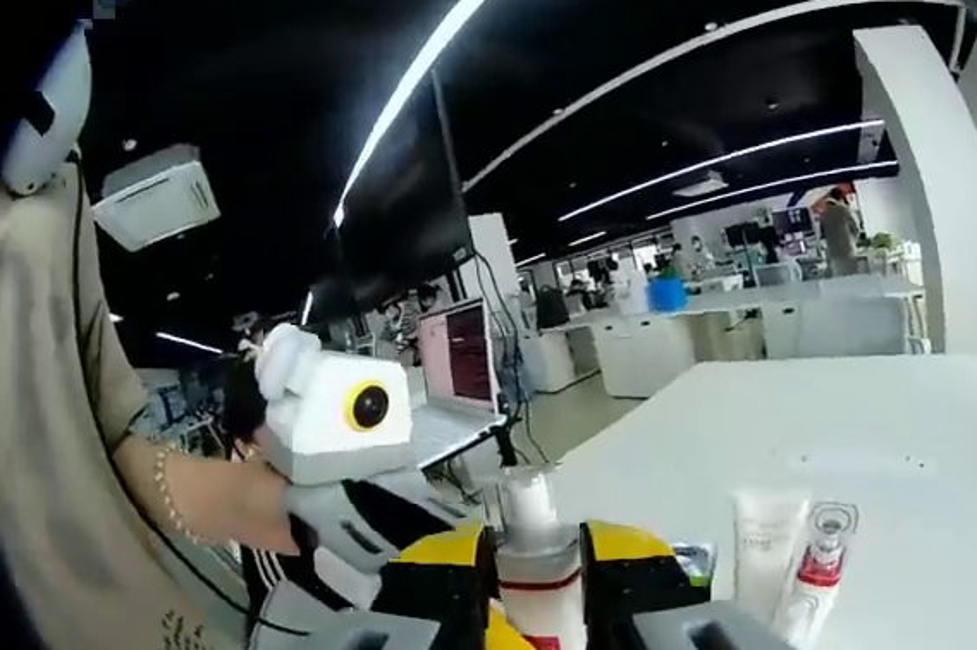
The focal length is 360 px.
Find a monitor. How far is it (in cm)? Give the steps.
Pixel: (456, 348)
Endpoints: (450, 308), (462, 407)
Span in pixels = sqrt((462 - 450)**2 + (407 - 308)**2) = 100 px
Physical span ~ 21.9 cm
Depth = focal length * physical span / span in pixels = 360 * 21.9 / 100 = 78.8 cm
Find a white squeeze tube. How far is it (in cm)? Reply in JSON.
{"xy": [769, 516], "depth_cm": 19.5}
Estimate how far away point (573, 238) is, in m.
5.306
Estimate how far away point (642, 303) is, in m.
2.955
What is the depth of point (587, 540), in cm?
10.0
